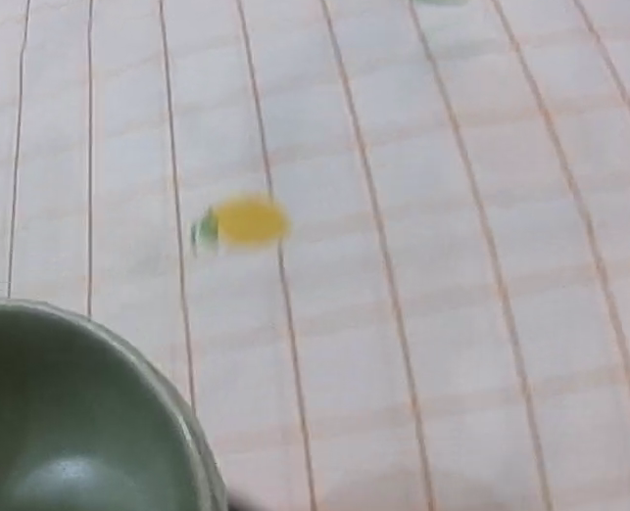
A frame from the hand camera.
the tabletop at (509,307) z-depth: 330 millimeters
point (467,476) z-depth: 299 millimeters
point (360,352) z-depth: 332 millimeters
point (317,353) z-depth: 335 millimeters
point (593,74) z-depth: 382 millimeters
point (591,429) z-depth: 299 millimeters
